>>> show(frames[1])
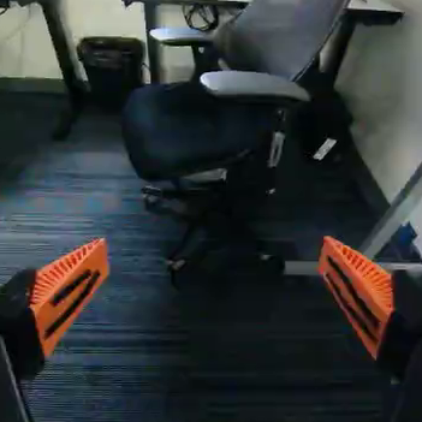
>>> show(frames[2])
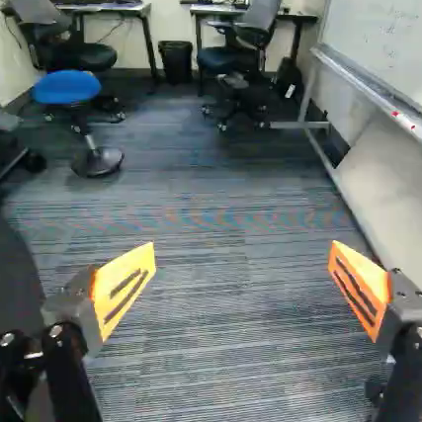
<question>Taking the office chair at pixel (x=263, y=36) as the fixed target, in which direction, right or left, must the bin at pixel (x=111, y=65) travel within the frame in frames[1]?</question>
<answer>right</answer>
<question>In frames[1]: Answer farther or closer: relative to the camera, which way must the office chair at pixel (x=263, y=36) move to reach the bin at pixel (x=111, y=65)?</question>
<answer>farther</answer>
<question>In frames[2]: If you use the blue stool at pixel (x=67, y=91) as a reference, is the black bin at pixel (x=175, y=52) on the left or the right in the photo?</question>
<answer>right</answer>
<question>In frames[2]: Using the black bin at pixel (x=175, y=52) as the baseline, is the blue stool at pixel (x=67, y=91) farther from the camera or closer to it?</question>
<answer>closer</answer>
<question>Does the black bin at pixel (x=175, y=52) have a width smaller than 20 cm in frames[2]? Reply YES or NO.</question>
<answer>NO</answer>
